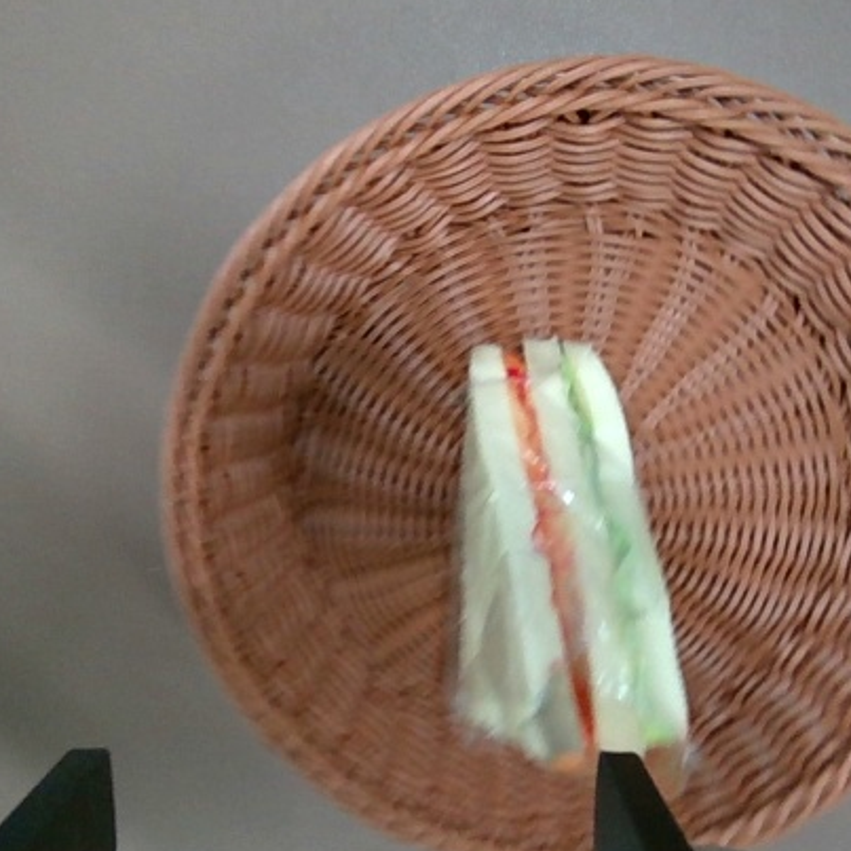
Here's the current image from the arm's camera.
To protect a centred gripper from the sandwich, on which side should a bumper pad go, left or right?
(A) right (B) left
Answer: (A) right
Which edge of the image, left or right, is the gripper closer to than the sandwich is?
(A) left (B) right
Answer: (A) left
